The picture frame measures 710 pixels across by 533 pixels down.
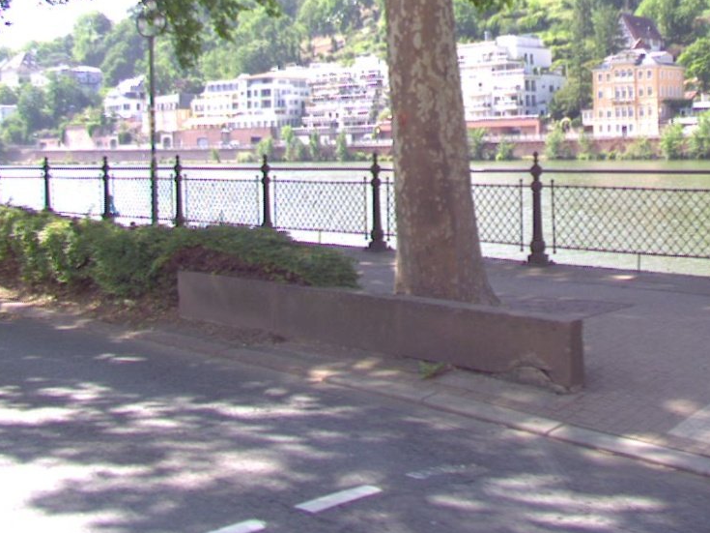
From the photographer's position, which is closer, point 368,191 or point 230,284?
point 230,284

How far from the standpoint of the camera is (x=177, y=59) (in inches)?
747

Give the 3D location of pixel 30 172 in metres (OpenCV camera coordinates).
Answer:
(-6.75, -1.96, 21.24)

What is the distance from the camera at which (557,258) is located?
1101cm

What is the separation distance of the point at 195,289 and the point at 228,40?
1202 cm

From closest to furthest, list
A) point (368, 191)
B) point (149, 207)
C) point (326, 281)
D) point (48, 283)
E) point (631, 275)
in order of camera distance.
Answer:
point (326, 281) < point (631, 275) < point (48, 283) < point (368, 191) < point (149, 207)

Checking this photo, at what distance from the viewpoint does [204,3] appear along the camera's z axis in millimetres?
17566

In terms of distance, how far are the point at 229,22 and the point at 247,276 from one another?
12365 millimetres

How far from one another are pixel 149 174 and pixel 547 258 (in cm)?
890

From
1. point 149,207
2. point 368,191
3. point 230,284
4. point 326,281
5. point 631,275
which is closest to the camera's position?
point 326,281

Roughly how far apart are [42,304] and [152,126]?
5.81 meters

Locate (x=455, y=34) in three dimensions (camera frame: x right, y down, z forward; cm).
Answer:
(85, -191, 800)

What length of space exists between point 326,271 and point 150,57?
967 cm

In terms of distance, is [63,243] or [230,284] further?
[63,243]

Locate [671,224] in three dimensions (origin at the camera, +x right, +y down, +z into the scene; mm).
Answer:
(3328, -398, 9838)

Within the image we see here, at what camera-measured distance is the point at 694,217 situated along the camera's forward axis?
960 centimetres

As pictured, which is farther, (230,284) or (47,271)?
(47,271)

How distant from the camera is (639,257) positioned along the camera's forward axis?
403 inches

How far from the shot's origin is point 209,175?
1609cm

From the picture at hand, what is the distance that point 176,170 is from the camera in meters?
16.8

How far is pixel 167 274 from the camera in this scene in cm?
957

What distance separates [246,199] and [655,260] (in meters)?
7.27

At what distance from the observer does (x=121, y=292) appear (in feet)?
33.0
